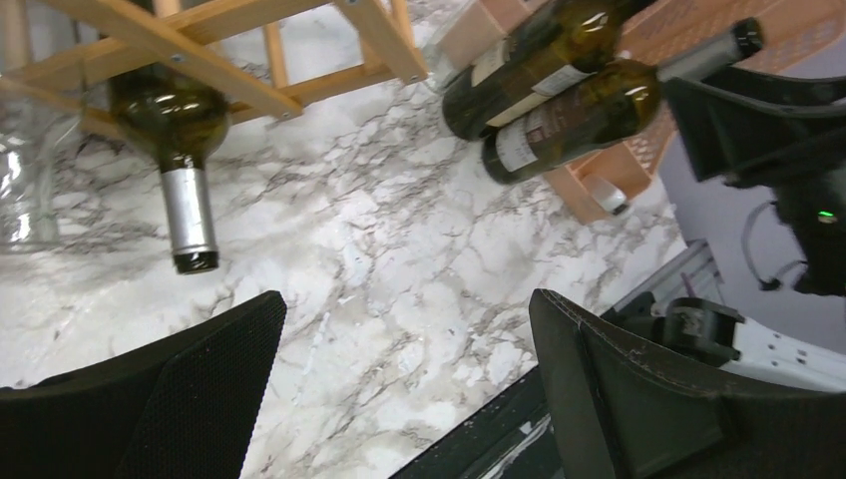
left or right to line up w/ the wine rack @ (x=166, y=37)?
left
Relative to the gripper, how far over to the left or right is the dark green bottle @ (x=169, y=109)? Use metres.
0.16 m to the left
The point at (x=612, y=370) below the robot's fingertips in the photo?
yes
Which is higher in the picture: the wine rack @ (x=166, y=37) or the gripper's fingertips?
the wine rack @ (x=166, y=37)
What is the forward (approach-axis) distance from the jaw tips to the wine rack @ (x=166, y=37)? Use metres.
roughly 0.14 m
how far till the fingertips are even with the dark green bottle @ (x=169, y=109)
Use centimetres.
roughly 16 cm
